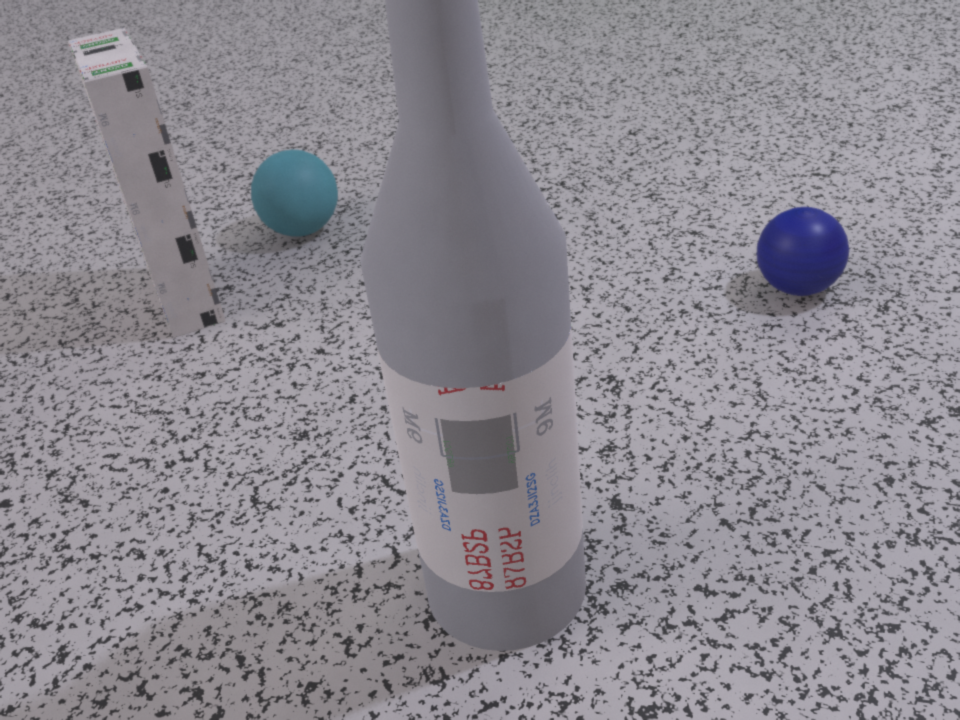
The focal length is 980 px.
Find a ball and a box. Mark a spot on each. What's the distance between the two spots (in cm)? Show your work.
Ball: pixel (802, 251), depth ≈ 60.4 cm
Box: pixel (148, 177), depth ≈ 61.4 cm
Gap across the image ≈ 40.7 cm
Depth gap = 61.4 - 60.4 = 1.0 cm
Total distance = √(gap across the image² + depth gap²) = √(40.7² + 1.0²) = 40.7 cm
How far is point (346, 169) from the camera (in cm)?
87.1
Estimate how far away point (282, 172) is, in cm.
73.4
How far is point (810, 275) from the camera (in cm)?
60.9
